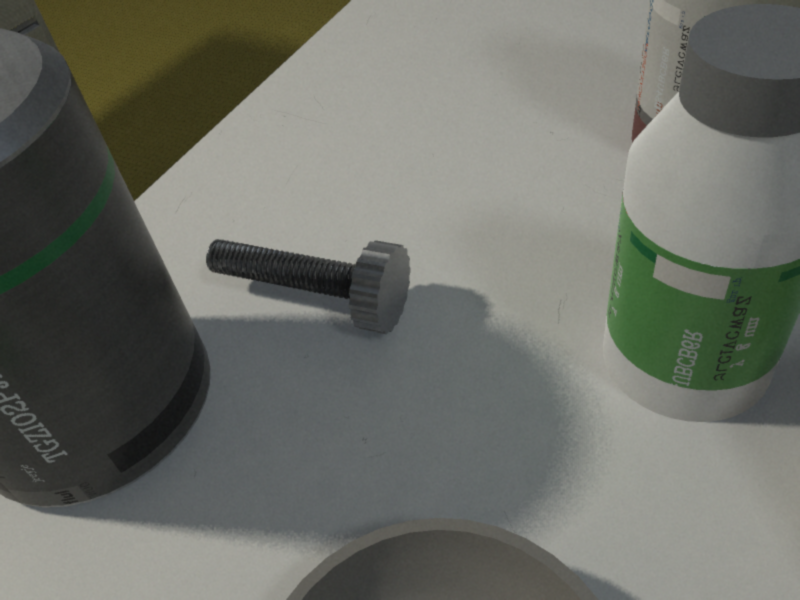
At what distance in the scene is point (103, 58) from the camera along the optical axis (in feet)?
6.289

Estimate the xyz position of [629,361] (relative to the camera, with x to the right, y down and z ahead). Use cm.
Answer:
(6.3, 1.7, 20.5)

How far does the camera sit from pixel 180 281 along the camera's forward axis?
270 millimetres

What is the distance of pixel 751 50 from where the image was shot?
0.480ft

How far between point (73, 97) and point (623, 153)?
0.674 feet

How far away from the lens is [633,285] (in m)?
0.186

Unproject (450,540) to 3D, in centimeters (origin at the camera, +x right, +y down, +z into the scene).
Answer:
(1.2, 5.6, 17.4)

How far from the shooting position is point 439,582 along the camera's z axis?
176 mm

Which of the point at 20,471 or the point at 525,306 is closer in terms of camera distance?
the point at 20,471

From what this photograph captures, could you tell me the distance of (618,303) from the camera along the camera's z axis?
7.82 inches

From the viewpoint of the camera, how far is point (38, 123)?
149 millimetres

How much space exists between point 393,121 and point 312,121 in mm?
37

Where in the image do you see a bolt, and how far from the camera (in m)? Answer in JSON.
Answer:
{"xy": [367, 284], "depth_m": 0.223}

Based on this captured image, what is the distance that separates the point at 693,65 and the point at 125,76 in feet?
6.270

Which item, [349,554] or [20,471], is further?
[20,471]

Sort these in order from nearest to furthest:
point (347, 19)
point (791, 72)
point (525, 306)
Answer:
point (791, 72), point (525, 306), point (347, 19)

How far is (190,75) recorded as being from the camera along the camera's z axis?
1.802m

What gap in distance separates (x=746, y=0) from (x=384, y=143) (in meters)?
0.145
